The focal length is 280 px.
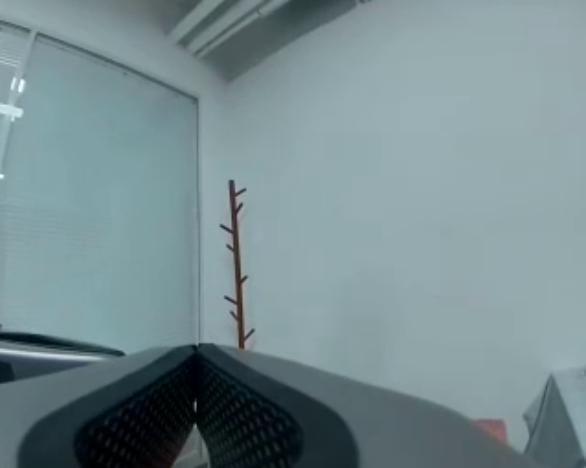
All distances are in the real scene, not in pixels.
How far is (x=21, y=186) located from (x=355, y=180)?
1501 millimetres

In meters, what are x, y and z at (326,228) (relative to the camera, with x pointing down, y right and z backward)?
(-0.027, 0.167, -1.450)

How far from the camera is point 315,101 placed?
1514 millimetres

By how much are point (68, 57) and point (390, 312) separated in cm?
194.1

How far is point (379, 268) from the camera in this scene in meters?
1.303

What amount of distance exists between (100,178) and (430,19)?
70.79 inches

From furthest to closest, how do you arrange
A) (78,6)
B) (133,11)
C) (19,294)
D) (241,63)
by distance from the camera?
(241,63), (133,11), (78,6), (19,294)

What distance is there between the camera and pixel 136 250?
1.188 meters

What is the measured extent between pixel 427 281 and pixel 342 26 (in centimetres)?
141.1

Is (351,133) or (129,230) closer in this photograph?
(129,230)

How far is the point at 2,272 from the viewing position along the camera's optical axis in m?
0.660

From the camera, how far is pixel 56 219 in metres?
0.857

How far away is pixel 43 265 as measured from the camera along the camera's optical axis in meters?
0.801

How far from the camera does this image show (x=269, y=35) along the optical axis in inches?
67.21

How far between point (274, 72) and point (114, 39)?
1019mm

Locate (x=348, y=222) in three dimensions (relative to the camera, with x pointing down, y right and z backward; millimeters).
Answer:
(-52, 267, -1393)

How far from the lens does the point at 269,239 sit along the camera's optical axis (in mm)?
1627

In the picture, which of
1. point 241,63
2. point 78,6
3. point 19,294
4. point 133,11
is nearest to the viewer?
point 19,294

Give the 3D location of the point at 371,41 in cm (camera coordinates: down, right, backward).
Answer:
(-99.7, 47.8, -133.8)

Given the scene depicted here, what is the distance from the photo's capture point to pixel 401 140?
127.3 centimetres

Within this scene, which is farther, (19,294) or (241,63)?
(241,63)

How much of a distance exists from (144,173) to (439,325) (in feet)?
5.034

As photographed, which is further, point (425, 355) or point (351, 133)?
point (351, 133)
